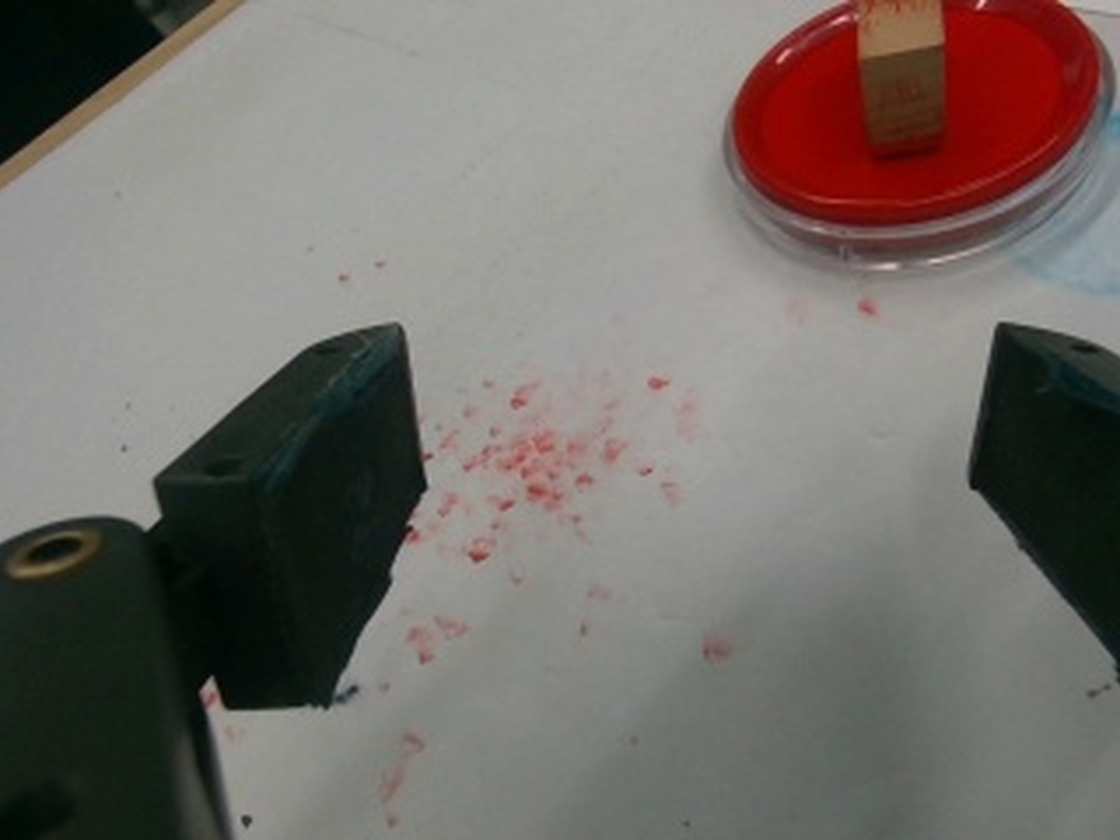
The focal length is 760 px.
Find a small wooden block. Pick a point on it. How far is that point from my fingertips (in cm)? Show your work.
Where the fingertips would meet: at (692, 387), depth ≈ 10.8 cm
Small wooden block: at (901, 33), depth ≈ 13.9 cm
Ahead = object depth - fingertip depth = 13.9 - 10.8 = 3.1 cm
Right of the fingertips ≈ 4.0 cm
Down from the fingertips ≈ -6.7 cm
Straight-line distance = √(ahead² + right² + down²) = √(3.1² + 4.0² + (-6.7)²) = 8.4 cm
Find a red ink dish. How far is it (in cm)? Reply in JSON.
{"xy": [908, 211], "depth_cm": 14.6}
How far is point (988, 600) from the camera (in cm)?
11.7
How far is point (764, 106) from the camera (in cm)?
17.8
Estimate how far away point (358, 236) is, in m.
0.23
